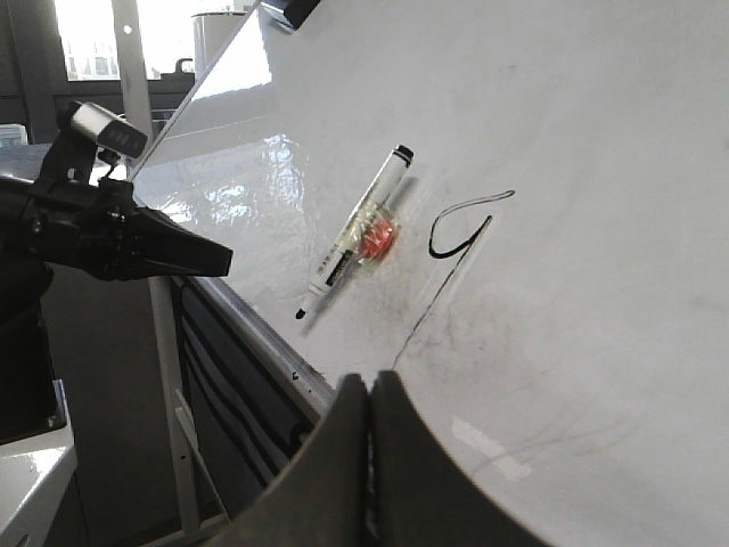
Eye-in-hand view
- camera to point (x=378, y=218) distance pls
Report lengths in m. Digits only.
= 0.380
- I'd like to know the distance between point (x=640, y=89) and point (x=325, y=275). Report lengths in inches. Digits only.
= 8.6
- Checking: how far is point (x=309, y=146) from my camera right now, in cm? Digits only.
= 53.7
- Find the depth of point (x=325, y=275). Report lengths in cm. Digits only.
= 38.2
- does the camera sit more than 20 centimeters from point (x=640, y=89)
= yes
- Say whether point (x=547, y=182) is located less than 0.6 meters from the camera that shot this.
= yes
